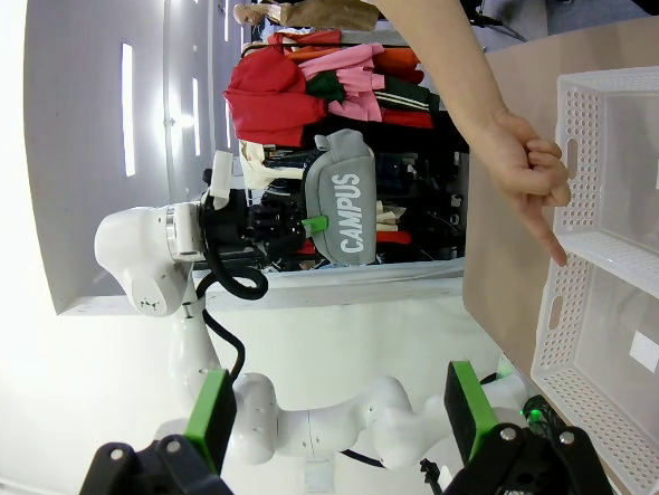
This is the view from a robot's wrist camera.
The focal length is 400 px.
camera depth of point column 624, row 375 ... 40.7 centimeters
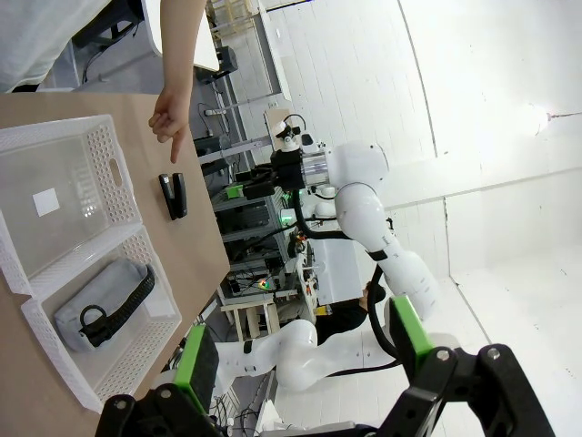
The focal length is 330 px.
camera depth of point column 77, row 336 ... 39.3 centimeters
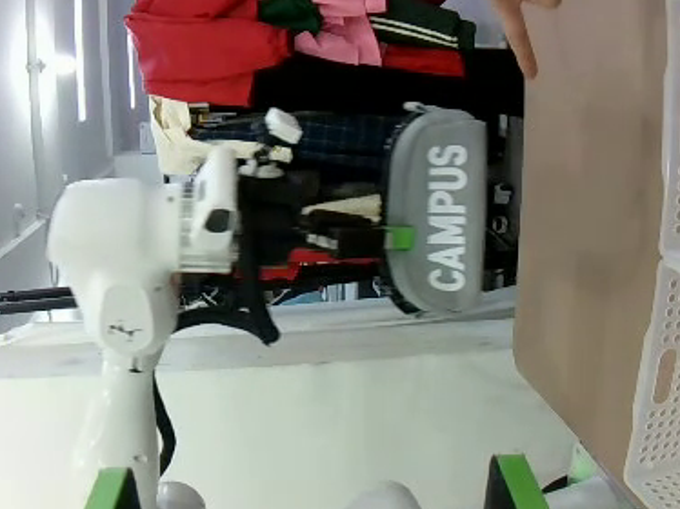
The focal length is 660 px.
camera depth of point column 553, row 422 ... 208.6 centimeters
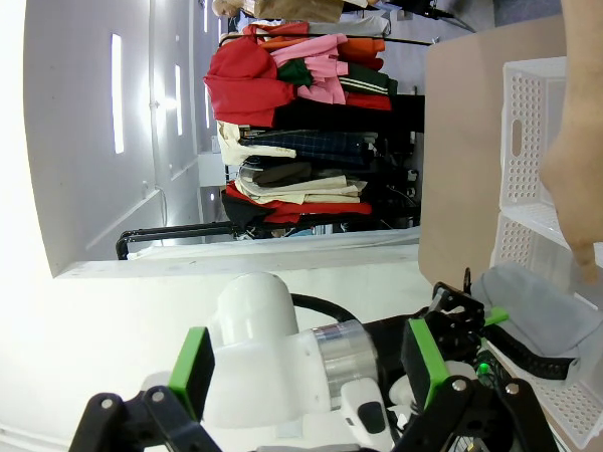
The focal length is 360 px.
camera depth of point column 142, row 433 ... 9.1 centimeters
